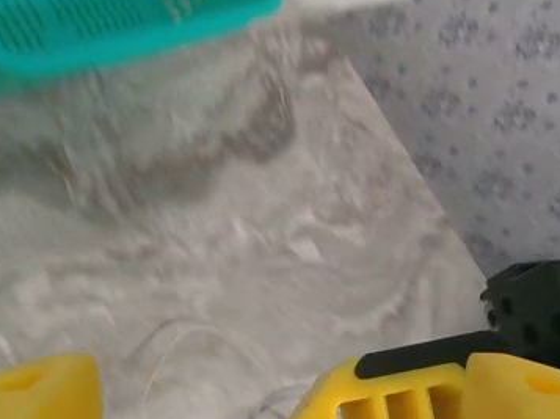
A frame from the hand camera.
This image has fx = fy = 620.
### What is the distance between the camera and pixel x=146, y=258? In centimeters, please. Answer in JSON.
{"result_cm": 42.5}

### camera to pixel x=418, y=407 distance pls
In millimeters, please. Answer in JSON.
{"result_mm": 157}

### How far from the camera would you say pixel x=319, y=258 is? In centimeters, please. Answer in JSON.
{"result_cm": 53.6}

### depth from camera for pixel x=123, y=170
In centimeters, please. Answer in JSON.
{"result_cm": 43.8}

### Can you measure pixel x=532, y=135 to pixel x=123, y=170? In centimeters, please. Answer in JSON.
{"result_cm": 46.4}

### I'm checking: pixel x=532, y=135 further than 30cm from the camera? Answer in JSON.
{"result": true}

